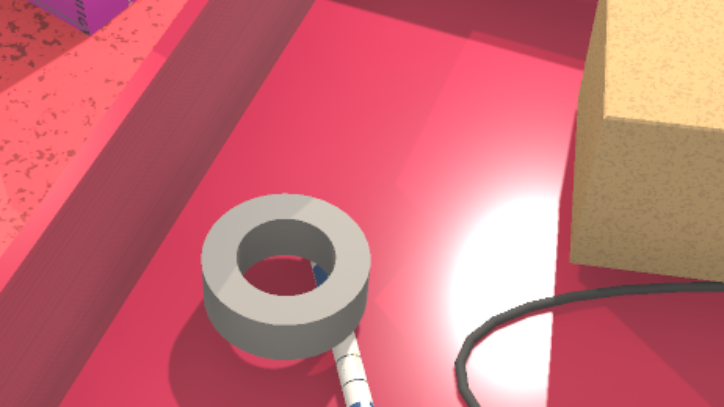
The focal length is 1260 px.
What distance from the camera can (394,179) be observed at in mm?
465

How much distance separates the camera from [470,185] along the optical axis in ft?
1.521

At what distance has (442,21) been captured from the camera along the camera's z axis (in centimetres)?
52.0

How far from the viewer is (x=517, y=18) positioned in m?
0.522

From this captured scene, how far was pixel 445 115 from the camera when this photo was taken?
48.6cm

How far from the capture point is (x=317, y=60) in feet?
1.654

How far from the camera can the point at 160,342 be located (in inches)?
16.47
